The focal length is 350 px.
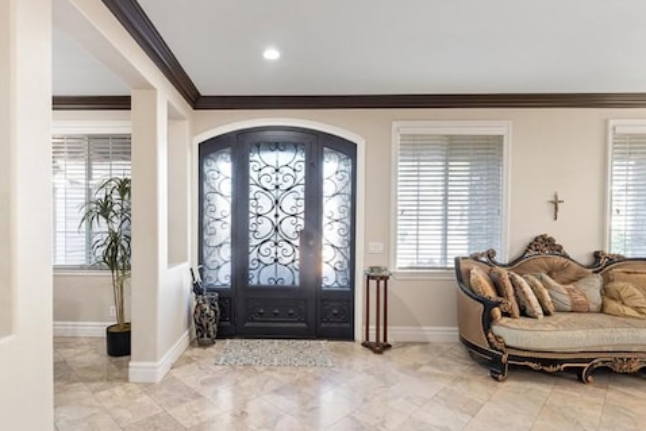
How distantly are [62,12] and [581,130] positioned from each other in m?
4.92

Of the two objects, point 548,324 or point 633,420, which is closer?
point 633,420

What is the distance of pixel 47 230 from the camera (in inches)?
59.0

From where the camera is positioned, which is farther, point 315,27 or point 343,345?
point 343,345

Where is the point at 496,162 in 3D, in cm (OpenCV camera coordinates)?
(192, -58, 428)

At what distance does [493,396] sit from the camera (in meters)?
2.95

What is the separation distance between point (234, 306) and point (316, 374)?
1.34 m

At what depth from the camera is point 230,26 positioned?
249cm

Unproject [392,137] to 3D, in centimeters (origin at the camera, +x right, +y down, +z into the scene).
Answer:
(75, -88, 415)

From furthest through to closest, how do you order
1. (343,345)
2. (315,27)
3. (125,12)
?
(343,345) → (315,27) → (125,12)

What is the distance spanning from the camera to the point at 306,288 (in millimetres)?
4055

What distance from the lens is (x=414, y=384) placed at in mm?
3057

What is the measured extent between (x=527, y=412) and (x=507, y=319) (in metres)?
0.82

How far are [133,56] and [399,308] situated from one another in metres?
3.58

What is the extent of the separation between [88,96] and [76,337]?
275 cm

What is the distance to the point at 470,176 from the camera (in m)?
4.26

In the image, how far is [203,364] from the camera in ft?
10.5

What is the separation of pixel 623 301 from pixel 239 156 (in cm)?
409

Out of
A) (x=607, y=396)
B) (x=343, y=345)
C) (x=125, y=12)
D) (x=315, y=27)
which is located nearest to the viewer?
(x=125, y=12)

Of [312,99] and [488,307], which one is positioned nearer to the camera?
[488,307]

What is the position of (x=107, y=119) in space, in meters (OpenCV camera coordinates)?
(-2.47, -1.09, 3.80)

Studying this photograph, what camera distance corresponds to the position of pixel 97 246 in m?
3.67

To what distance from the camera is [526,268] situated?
4061 mm
